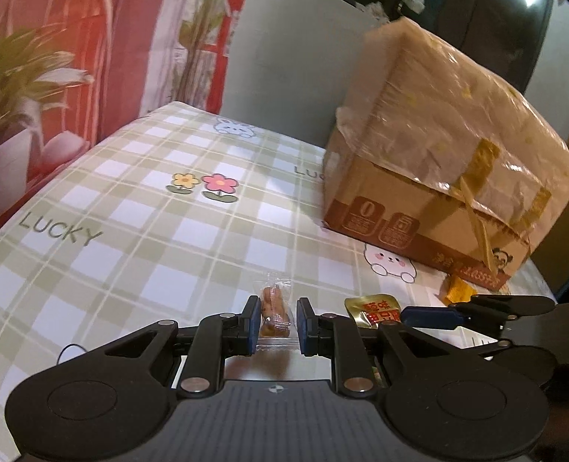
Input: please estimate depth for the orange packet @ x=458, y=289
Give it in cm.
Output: 27.3
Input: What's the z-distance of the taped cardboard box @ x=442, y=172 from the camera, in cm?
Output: 23.0
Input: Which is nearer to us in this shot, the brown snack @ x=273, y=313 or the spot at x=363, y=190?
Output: brown snack @ x=273, y=313
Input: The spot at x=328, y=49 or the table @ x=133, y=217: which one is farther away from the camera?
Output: spot at x=328, y=49
